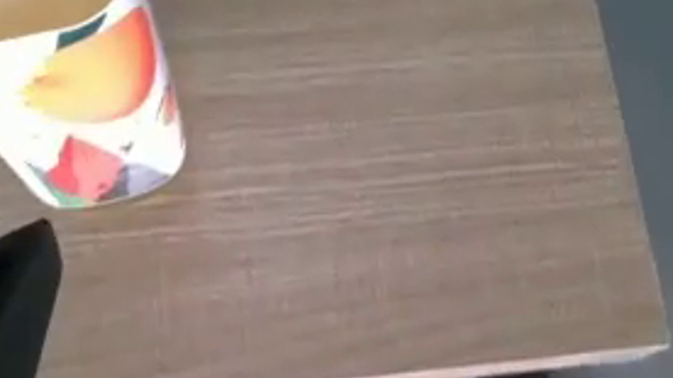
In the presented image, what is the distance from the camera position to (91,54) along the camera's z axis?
21.3 cm

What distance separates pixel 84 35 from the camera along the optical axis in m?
0.20

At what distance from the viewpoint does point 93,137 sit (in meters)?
0.25

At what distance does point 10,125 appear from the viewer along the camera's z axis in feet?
0.75
